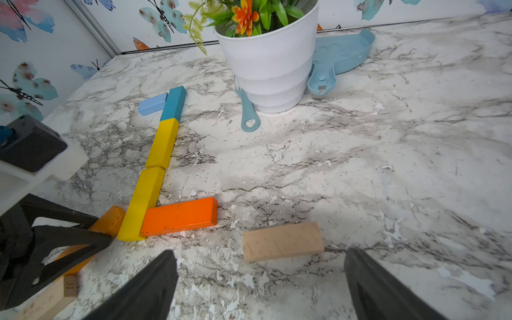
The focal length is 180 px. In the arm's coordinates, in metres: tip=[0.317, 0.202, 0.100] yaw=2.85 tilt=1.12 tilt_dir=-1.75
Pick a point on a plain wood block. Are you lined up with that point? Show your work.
Plain wood block: at (56, 297)
Going straight down, the gripper lands at: (279, 280)
Error right in the picture ≈ -0.239 m
Error up in the picture ≈ -0.014 m
Picture right, in the arm's axes = (cos(yaw), sin(yaw)) = (cos(2.85), sin(2.85)) = (-0.958, 0.287)
Picture up, in the arm's axes = (-sin(yaw), cos(yaw)) = (-0.287, -0.958)
Move = error right × picture right + error up × picture up = -0.239 × (-0.958, 0.287) + (-0.014) × (-0.287, -0.958) = (0.233, -0.055) m
Target = tip + move = (0.317, 0.202) + (0.233, -0.055) = (0.550, 0.147) m
Distance to move = √(0.233² + (-0.055)²) = 0.239 m
Lined up (within 0.02 m)? 0.239 ≥ 0.02, so no
